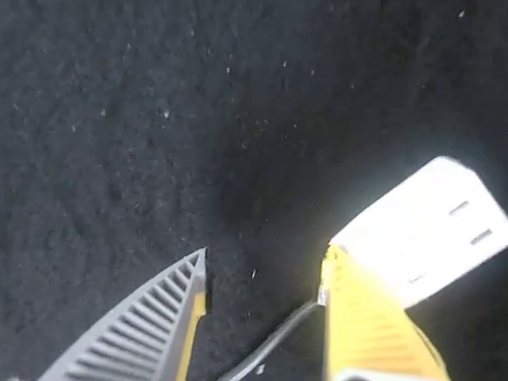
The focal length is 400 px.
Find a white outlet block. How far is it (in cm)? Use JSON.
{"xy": [440, 224], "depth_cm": 13.4}
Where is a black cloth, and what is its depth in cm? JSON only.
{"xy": [153, 128], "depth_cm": 13.3}
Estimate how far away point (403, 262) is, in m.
0.135
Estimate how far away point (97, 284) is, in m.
0.144
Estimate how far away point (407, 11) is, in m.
0.128
